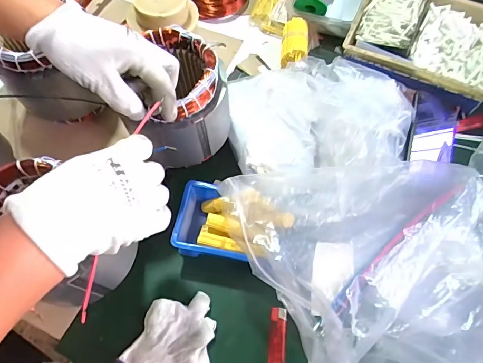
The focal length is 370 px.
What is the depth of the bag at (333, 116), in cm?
55.5
